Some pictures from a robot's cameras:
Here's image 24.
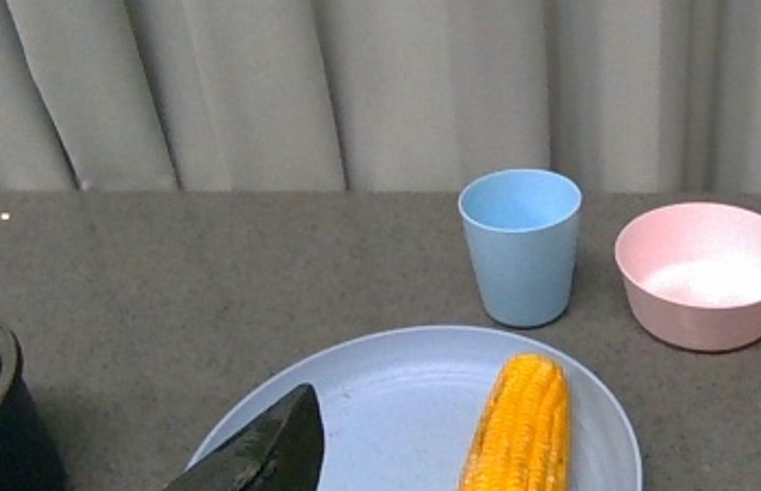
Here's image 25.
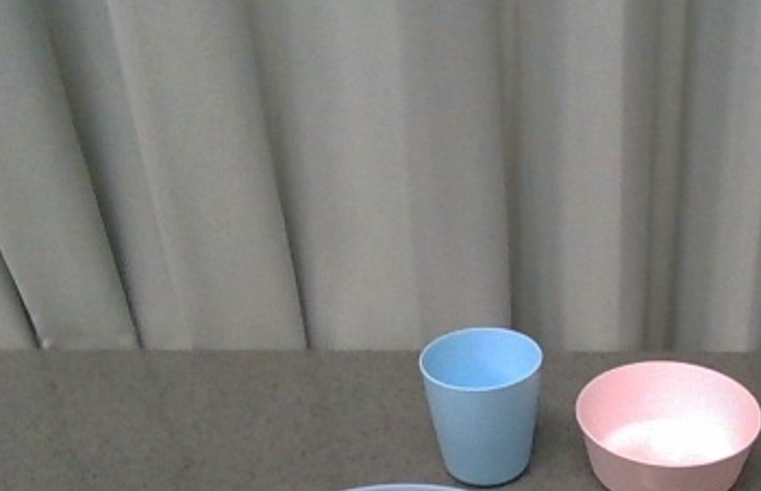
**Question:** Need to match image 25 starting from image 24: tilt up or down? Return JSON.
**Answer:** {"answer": "up"}

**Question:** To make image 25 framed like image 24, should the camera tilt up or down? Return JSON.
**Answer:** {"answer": "down"}

